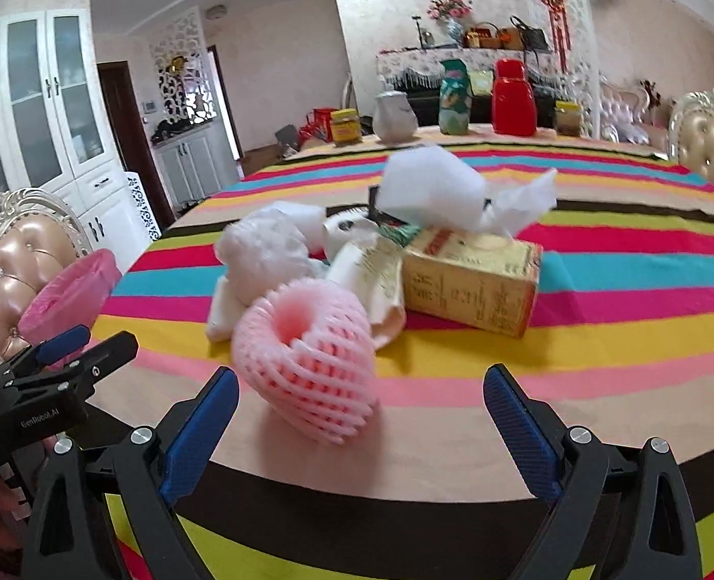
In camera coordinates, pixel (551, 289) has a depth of 0.23 meters.
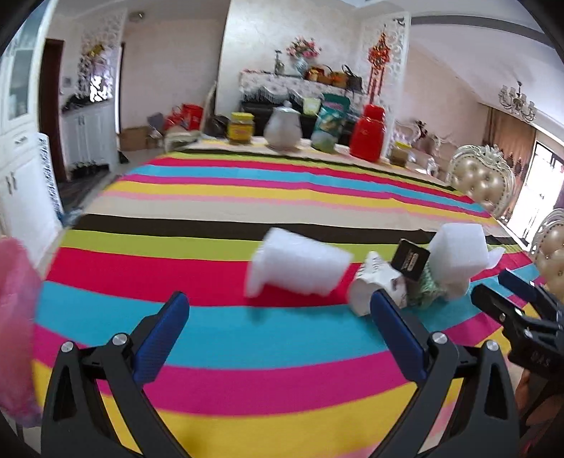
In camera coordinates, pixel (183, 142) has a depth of 2.40 meters.
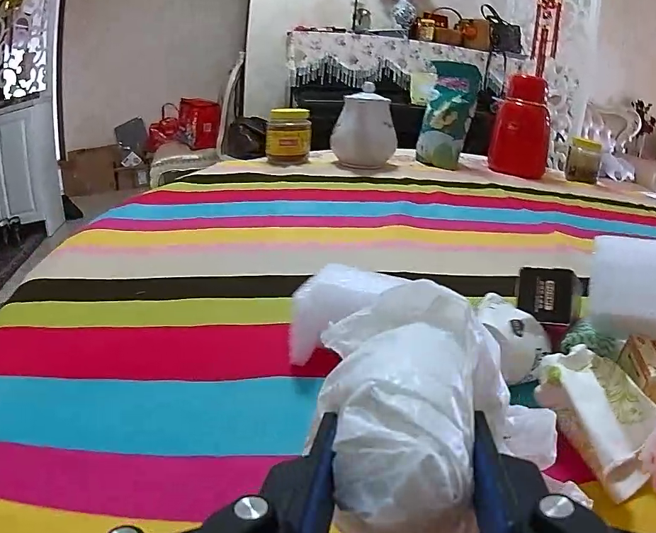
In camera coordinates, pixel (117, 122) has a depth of 3.59 meters.
